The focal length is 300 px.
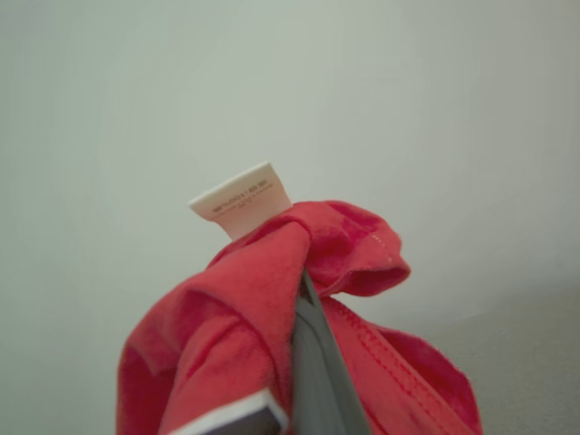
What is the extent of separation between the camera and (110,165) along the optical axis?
62.3 cm

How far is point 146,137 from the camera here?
62.6cm

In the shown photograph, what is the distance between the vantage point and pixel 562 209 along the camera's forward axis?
30.25 inches

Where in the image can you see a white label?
(241, 197)

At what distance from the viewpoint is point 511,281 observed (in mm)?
782

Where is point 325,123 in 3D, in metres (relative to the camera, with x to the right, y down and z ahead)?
(0.076, -0.206, 0.671)

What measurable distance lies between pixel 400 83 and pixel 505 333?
0.538 m

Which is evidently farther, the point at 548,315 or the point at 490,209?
the point at 490,209

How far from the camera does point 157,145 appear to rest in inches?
24.85

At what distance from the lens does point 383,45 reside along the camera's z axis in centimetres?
66.1

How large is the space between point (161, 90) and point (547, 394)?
0.784 meters

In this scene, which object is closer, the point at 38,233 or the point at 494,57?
the point at 38,233

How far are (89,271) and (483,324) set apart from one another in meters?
0.787

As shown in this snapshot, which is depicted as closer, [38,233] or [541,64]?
[38,233]

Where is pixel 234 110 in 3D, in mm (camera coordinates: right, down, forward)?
(-119, -225, 642)

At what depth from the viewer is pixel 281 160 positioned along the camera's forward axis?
667 millimetres

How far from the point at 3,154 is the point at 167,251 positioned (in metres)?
0.384

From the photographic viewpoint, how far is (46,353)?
0.647 metres
